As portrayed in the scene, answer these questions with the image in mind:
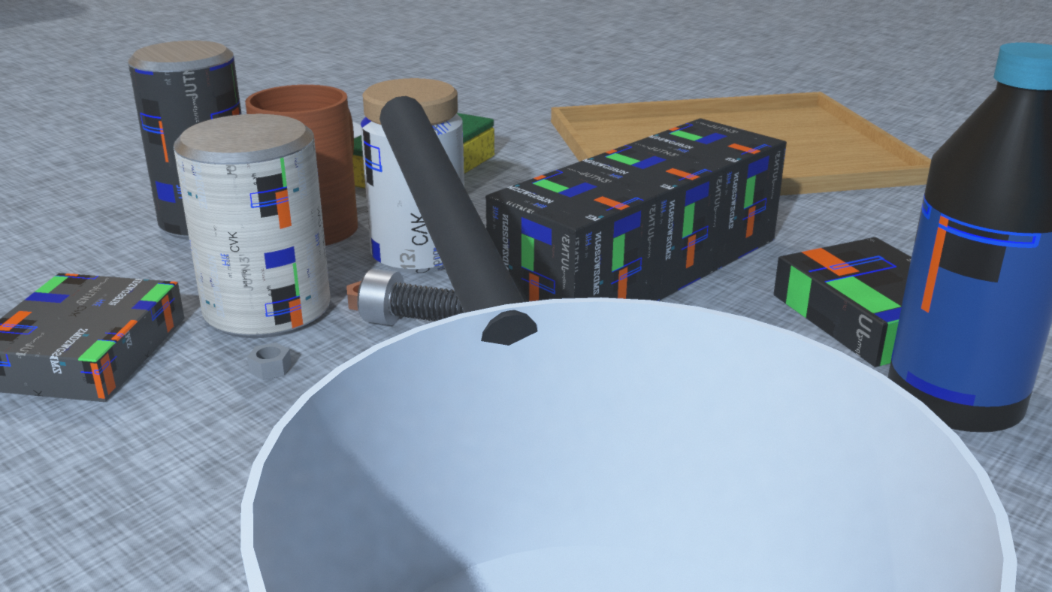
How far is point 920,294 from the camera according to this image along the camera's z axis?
47.7 centimetres

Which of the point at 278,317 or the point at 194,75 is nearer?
the point at 278,317

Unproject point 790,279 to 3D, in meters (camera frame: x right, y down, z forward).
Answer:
(0.156, -0.010, 0.591)

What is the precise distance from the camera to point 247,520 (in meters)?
0.25

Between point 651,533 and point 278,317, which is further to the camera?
point 278,317

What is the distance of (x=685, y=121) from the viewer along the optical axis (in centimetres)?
90.6

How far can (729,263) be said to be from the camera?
0.65 metres

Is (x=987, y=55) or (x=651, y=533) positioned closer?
(x=651, y=533)

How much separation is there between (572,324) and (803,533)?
0.11 meters

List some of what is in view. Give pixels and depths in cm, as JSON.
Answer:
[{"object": "box", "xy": [848, 293], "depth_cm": 55.4}]

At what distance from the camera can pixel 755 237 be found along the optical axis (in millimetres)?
662

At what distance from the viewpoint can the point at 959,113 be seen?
36.89 inches

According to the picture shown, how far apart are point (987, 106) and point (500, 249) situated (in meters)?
0.26

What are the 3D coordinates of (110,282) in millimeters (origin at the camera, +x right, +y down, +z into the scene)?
(-237, -8, 569)

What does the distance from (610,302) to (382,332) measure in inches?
9.46

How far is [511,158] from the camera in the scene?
826mm

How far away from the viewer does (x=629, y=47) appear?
1.16m

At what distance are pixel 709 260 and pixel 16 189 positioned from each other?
526 millimetres
